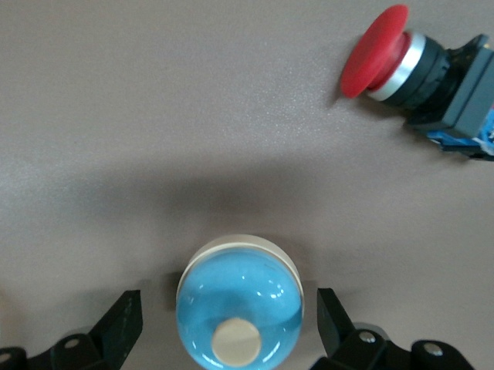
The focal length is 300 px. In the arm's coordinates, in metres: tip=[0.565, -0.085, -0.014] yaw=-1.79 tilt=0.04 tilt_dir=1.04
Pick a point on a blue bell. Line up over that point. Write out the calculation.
Blue bell: pixel (238, 309)
Going straight down, the gripper lands at: (229, 294)
Offset right in the picture ≈ 0.008 m
Offset up in the picture ≈ 0.014 m (measured parallel to the ground, though from here the point appears below the landing spot)
Picture right, in the arm's axes = (cos(yaw), sin(yaw)) = (cos(-1.79), sin(-1.79)) = (-0.217, -0.976)
Picture up, in the arm's axes = (-sin(yaw), cos(yaw)) = (0.976, -0.217)
Move = offset right × picture right + offset up × picture up = 0.008 × (-0.217, -0.976) + 0.014 × (0.976, -0.217) = (0.012, -0.011) m
Goal = tip + move = (0.565, -0.085) + (0.012, -0.011) = (0.577, -0.096) m
Length of the move = √(0.012² + (-0.011)²) = 0.016 m
Lined up to begin with (within 0.02 m)? 0.016 < 0.02, so yes
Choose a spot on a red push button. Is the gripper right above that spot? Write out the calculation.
Red push button: pixel (385, 51)
Going straight down, the gripper lands at: (229, 294)
Offset right in the picture ≈ 0.063 m
Offset up in the picture ≈ 0.112 m
Picture right, in the arm's axes = (cos(yaw), sin(yaw)) = (cos(-1.79), sin(-1.79)) = (-0.217, -0.976)
Picture up, in the arm's axes = (-sin(yaw), cos(yaw)) = (0.976, -0.217)
Move = offset right × picture right + offset up × picture up = 0.063 × (-0.217, -0.976) + 0.112 × (0.976, -0.217) = (0.096, -0.086) m
Goal = tip + move = (0.565, -0.085) + (0.096, -0.086) = (0.661, -0.171) m
Length of the move = √(0.096² + (-0.086)²) = 0.129 m
Lined up (within 0.02 m)? 0.129 ≥ 0.02, so no
